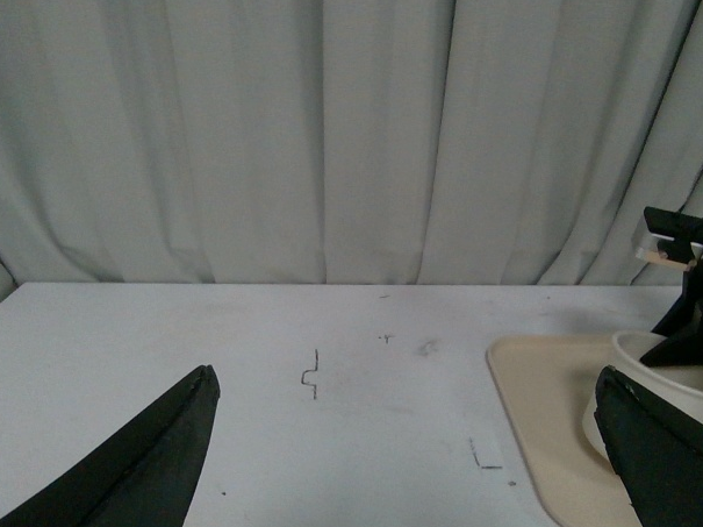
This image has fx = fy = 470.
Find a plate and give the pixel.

(543, 393)

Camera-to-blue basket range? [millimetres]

no blue basket in view

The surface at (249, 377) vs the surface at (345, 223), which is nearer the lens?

the surface at (249, 377)

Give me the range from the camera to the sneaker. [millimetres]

no sneaker visible

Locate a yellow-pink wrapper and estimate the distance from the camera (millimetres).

no yellow-pink wrapper in this image

